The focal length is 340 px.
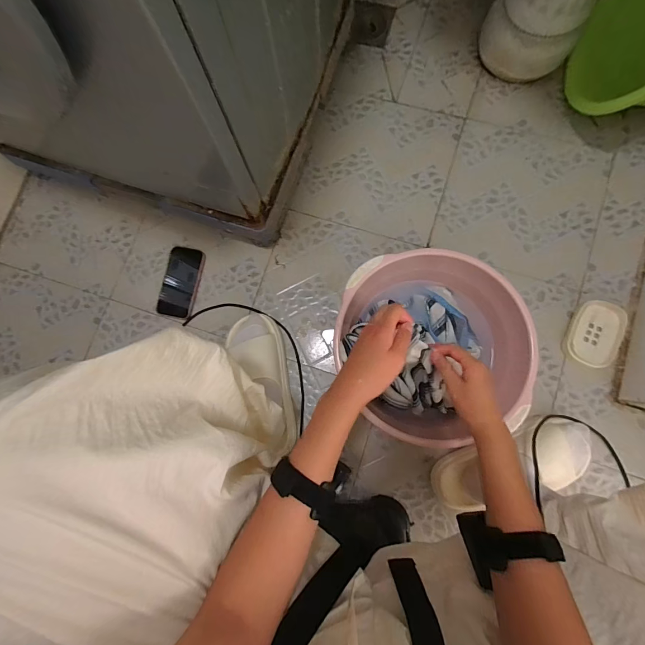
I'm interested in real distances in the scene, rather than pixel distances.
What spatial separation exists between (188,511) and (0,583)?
0.12m

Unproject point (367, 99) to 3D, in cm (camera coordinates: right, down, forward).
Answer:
(9.7, -48.4, 73.0)

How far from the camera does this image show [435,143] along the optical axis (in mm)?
705

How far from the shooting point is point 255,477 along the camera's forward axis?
0.38m

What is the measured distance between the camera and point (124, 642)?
10.38 inches

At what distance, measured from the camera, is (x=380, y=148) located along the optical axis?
2.336ft

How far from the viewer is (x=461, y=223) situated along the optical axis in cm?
68.3

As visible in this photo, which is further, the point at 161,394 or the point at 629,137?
the point at 629,137

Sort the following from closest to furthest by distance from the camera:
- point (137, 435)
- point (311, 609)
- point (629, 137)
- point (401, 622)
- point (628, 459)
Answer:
point (137, 435)
point (401, 622)
point (311, 609)
point (628, 459)
point (629, 137)

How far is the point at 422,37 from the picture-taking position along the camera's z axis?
2.416 ft

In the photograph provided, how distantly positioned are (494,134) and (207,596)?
868 mm

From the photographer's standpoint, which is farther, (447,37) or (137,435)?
(447,37)

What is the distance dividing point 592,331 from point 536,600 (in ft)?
1.65

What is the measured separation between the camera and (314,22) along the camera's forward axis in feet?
1.72

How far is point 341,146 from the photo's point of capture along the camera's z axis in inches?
28.31

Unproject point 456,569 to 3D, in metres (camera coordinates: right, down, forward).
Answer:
(0.153, 0.282, 0.385)

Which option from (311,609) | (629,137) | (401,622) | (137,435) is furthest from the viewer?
(629,137)

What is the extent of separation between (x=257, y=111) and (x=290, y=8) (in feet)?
0.44

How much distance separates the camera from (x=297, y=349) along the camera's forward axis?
66.6 cm

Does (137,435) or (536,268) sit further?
(536,268)

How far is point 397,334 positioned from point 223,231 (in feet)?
1.54

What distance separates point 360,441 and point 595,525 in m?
0.36

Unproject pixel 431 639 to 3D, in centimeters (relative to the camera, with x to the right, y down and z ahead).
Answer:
(10.0, 29.2, 31.1)
